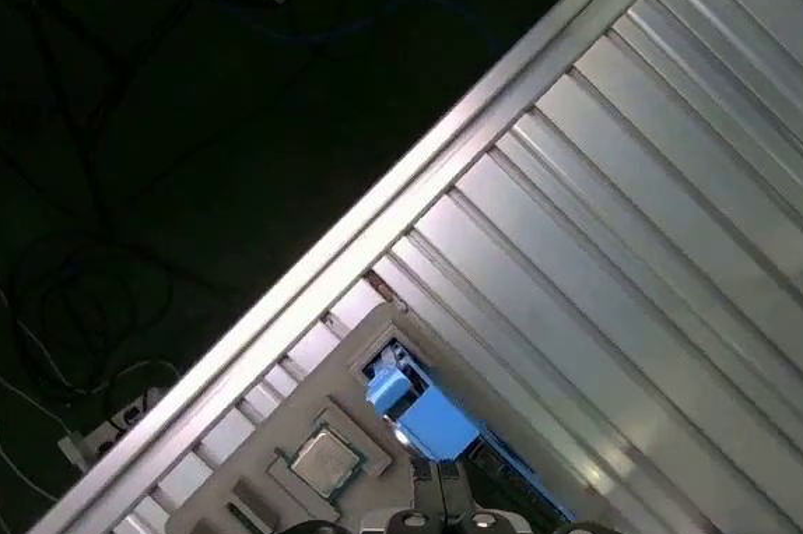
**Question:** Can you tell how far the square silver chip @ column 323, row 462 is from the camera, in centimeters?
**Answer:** Approx. 34.6cm.

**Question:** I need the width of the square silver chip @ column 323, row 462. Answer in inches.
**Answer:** Approx. 1.4in.

